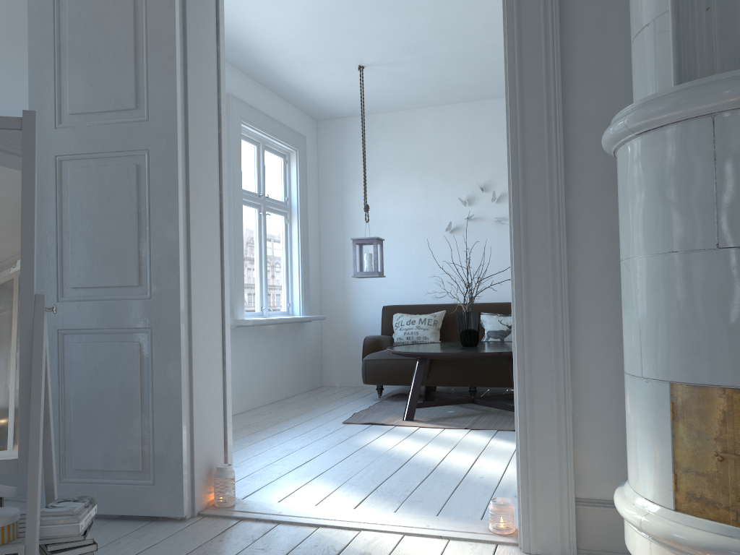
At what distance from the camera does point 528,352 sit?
2.13m

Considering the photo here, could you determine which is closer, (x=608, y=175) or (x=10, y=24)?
(x=608, y=175)

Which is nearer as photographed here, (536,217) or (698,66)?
(698,66)

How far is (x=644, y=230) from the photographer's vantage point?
1646 millimetres

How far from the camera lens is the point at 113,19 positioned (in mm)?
2618

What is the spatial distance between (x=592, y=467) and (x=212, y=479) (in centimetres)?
154

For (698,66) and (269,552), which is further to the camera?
(269,552)

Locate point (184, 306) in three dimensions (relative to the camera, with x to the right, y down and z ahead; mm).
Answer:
(-751, 71, 2596)

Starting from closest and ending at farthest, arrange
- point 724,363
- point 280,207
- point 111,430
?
point 724,363 < point 111,430 < point 280,207

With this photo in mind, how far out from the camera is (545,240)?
213 cm

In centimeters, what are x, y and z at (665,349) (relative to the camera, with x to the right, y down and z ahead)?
(73, 15, 158)

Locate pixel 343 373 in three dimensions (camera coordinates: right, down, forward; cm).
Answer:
(-27, 87, 666)

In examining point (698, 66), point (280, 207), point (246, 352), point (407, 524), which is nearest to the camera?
point (698, 66)

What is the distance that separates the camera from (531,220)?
2.14 metres

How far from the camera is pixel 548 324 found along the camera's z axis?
2.12m

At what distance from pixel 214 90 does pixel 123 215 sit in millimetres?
697

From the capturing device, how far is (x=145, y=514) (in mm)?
2547

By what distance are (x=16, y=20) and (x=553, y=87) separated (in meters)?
2.46

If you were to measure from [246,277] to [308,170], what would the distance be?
1.61 meters

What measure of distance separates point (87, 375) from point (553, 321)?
184 cm

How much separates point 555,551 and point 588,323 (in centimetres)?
76

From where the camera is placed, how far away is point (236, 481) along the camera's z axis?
311 centimetres

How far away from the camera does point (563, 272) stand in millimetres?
2101
